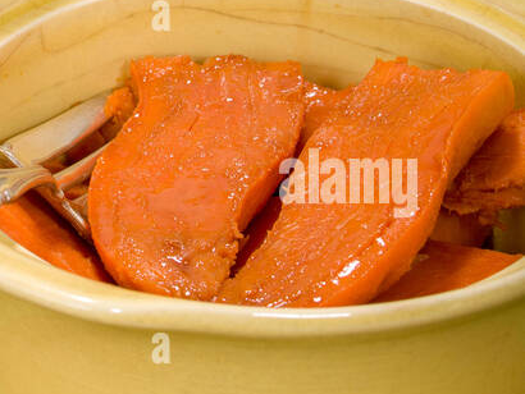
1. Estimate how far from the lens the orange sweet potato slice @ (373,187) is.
Its depth is about 57.8 cm.
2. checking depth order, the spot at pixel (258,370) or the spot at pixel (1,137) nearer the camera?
The spot at pixel (258,370) is nearer the lens.
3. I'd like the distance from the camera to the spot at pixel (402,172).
Depth: 57.7 cm.
